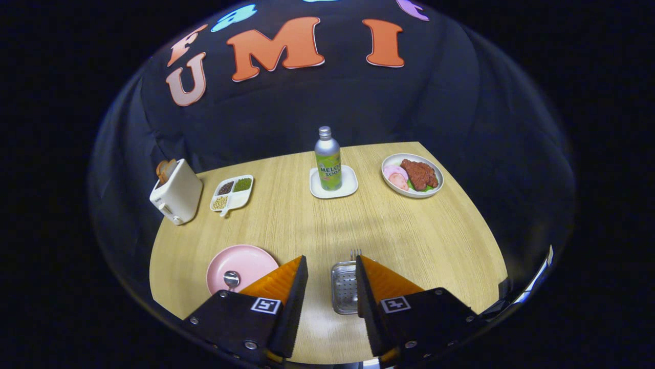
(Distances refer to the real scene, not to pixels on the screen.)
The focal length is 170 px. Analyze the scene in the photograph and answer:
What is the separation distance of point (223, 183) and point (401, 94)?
84.8cm

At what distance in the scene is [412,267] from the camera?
0.29 m

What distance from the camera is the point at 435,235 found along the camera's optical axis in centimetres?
33.9

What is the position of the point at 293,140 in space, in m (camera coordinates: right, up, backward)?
(-0.173, 0.267, -0.719)

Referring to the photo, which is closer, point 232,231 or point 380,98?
point 232,231

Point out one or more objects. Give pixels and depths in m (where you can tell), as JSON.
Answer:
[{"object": "white toaster", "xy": [176, 193]}, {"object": "pink plate", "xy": [250, 259], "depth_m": 0.337}, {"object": "spoon", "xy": [231, 279], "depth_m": 0.285}, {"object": "metal bottle", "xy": [327, 160], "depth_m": 0.405}, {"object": "pale wood-grain table", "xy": [317, 220], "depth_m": 0.423}, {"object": "cutlery holder", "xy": [344, 287]}]

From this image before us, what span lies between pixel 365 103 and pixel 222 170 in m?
0.73

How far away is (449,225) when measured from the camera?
0.35m

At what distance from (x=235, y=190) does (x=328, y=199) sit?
338mm

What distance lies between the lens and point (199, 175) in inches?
26.47

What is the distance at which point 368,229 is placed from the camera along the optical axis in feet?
1.26

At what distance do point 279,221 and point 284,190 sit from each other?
5.22 inches

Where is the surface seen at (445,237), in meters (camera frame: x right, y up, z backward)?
(0.283, -0.129, -0.330)

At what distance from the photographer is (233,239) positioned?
0.39 metres

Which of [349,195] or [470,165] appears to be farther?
[470,165]

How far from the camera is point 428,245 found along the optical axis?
1.065ft

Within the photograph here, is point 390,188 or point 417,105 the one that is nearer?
point 390,188

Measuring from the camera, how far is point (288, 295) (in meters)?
0.08
